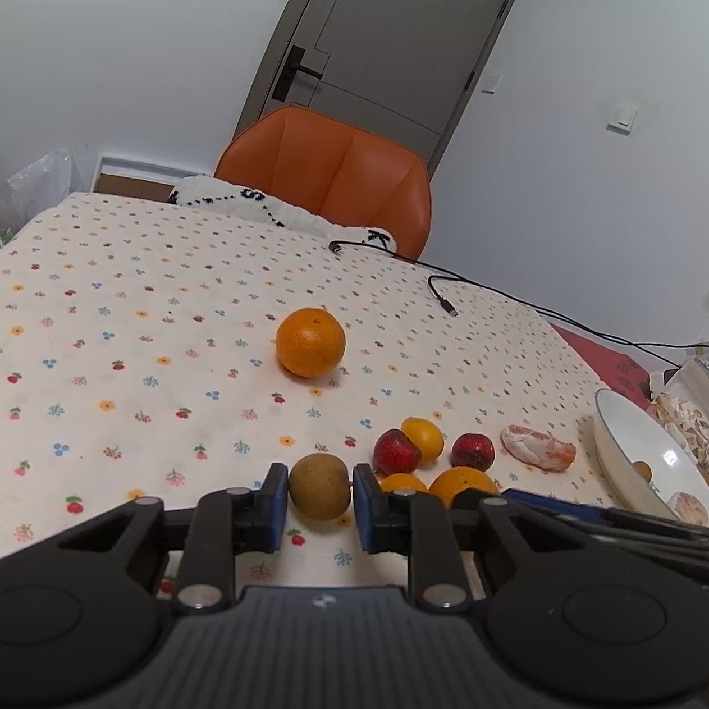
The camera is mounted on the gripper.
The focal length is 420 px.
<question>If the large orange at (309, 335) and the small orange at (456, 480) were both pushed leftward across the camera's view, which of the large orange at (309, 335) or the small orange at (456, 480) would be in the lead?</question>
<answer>The large orange</answer>
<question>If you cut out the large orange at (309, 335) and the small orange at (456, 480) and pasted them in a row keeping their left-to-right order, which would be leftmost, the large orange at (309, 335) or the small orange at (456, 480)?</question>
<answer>The large orange</answer>
